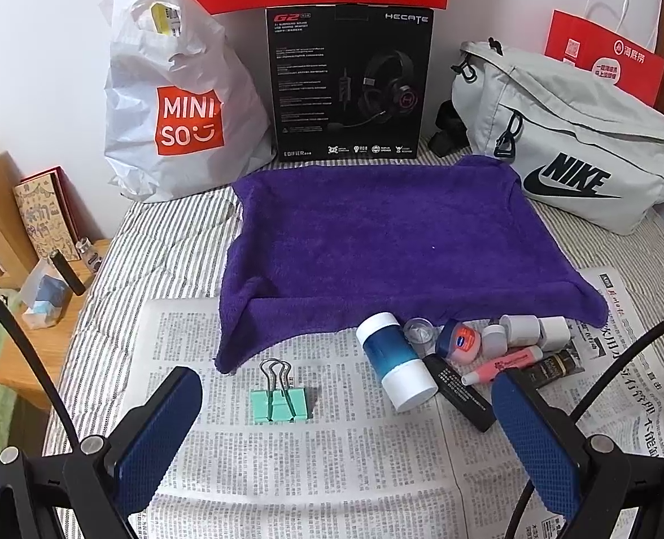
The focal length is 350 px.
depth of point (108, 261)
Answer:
Around 37.4cm
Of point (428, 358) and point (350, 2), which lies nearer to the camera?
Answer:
Point (428, 358)
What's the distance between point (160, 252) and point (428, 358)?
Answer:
Around 32.1cm
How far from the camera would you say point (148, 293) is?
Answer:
Around 34.0cm
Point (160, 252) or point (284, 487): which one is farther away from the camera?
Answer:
Point (160, 252)
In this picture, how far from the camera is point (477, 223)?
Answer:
Around 38.9cm
